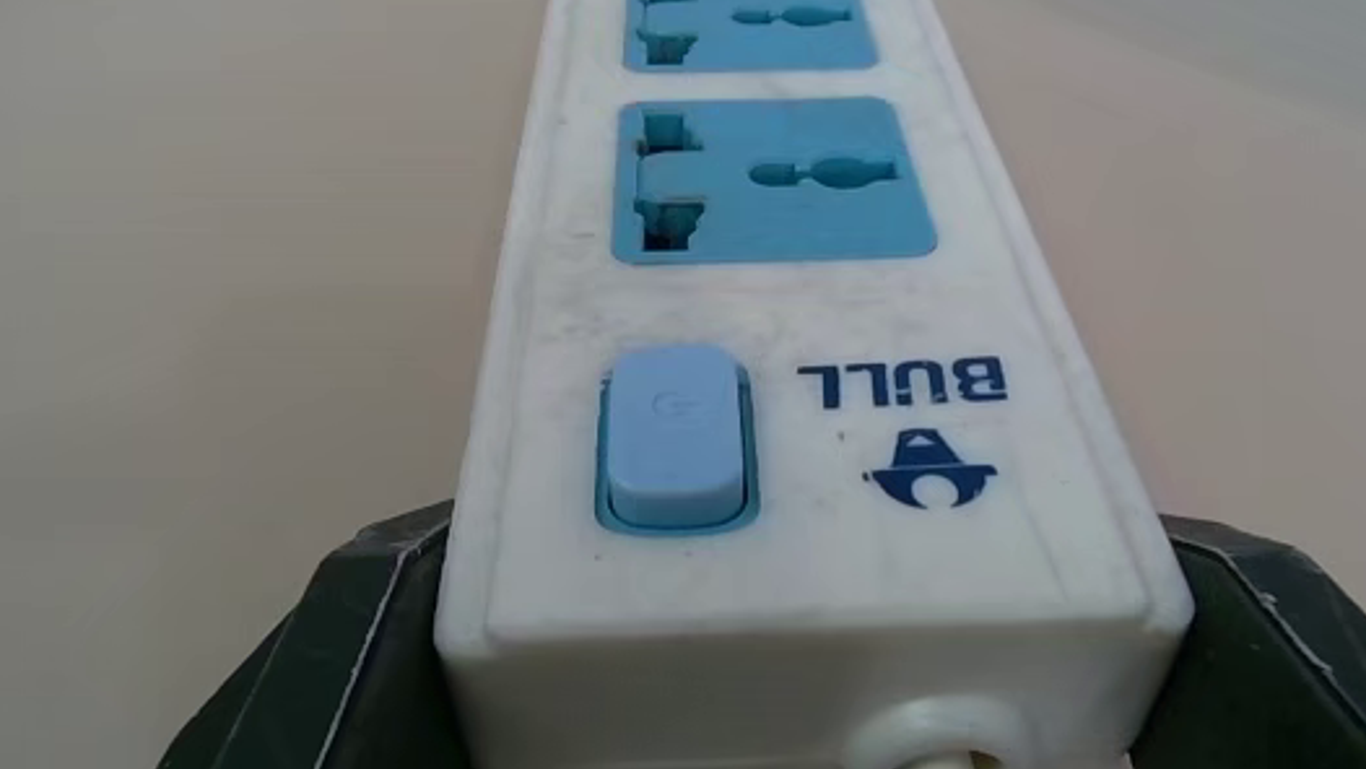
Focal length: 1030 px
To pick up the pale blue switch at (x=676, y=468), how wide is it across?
About 1.0 cm
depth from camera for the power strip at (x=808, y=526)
About 7.6 cm
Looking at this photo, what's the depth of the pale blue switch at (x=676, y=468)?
About 7.6 cm
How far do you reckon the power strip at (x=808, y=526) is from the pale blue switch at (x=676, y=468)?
About 1.1 cm
